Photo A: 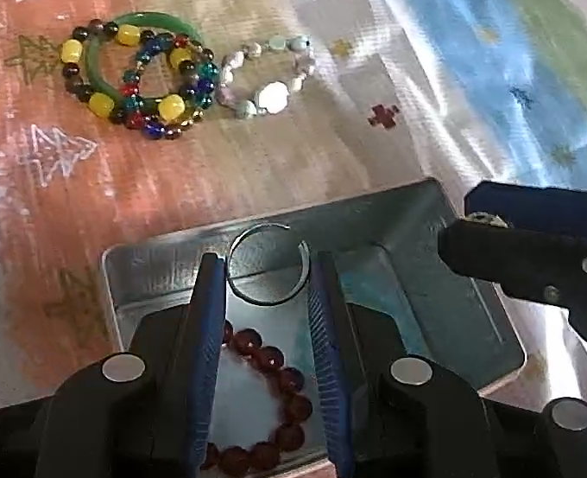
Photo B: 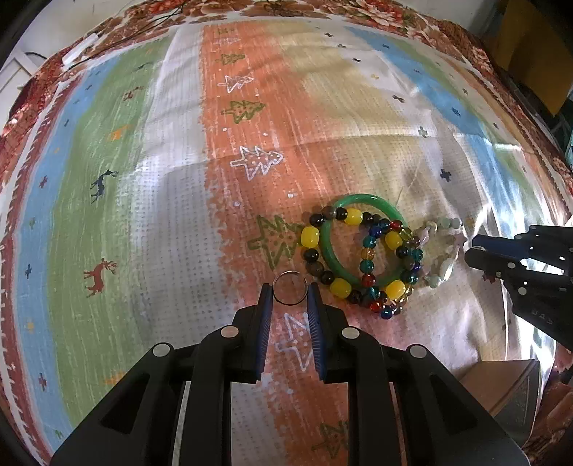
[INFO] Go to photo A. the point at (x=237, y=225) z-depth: 19.0 centimeters.
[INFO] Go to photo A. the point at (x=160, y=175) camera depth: 26.1 centimeters.
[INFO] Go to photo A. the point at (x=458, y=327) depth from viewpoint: 22.1 centimeters.
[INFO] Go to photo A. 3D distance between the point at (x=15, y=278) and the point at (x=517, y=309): 25.4 centimeters.
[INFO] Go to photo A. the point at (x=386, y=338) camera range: 9.4 centimeters.
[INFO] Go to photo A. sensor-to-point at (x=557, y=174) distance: 34.4 centimeters.
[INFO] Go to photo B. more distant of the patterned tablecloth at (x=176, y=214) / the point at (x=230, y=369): The patterned tablecloth at (x=176, y=214).
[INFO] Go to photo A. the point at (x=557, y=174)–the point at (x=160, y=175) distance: 26.9 centimeters.
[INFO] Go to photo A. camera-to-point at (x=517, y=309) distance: 27.4 centimeters.
